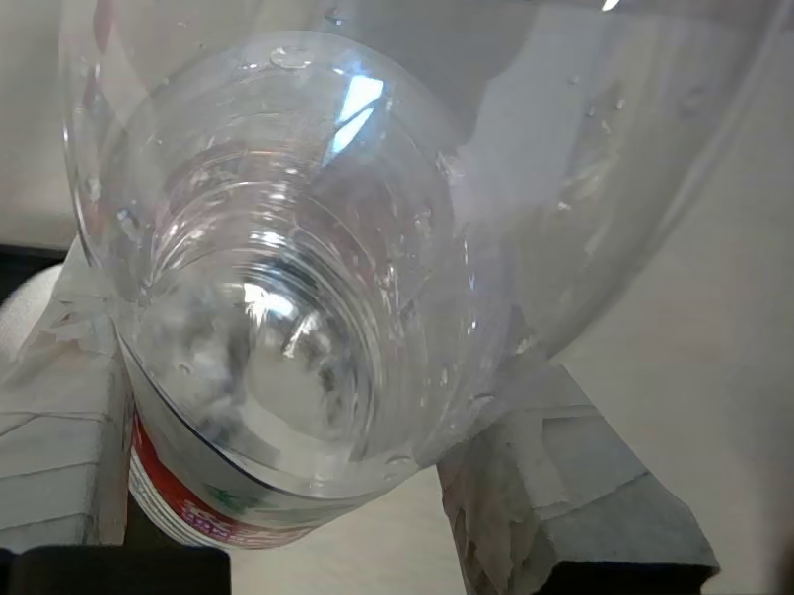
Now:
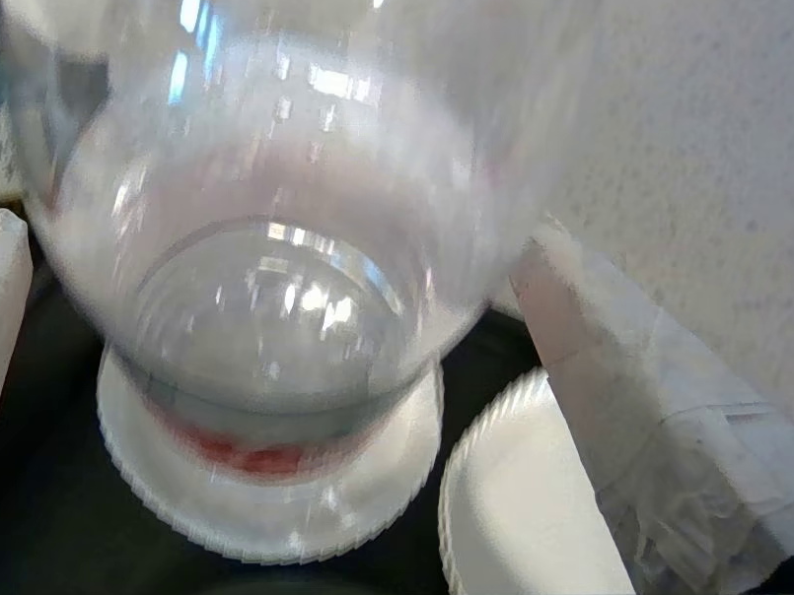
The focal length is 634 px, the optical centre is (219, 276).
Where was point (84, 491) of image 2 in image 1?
out of view
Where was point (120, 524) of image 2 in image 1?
out of view
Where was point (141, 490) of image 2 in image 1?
out of view
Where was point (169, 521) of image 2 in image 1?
out of view
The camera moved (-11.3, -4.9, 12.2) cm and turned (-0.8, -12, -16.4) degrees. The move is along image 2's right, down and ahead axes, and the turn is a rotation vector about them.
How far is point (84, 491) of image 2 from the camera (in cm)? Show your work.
Match in image 1: out of view, so can't triangulate
Estimated depth: about 17.5 cm
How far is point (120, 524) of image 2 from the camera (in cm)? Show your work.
Match in image 1: out of view, so can't triangulate
Estimated depth: about 17.1 cm
